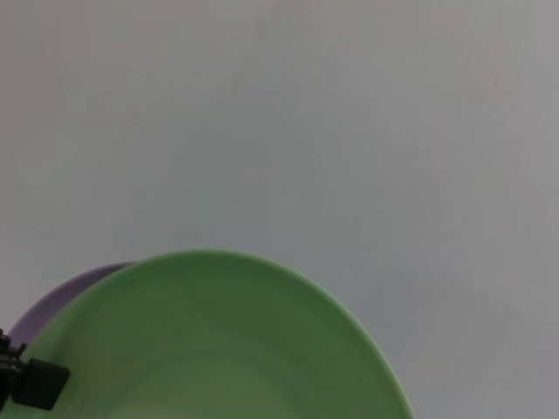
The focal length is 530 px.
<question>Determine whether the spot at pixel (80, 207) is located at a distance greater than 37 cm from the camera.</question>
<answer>yes</answer>
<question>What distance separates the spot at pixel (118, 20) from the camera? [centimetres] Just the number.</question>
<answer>70.3</answer>
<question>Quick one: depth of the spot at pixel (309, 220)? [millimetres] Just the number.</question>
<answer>599</answer>
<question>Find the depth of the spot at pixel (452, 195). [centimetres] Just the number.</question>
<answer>58.1</answer>
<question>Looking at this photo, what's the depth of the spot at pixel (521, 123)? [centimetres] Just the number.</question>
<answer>58.9</answer>
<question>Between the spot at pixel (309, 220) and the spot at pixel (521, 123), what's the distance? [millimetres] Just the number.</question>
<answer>256</answer>
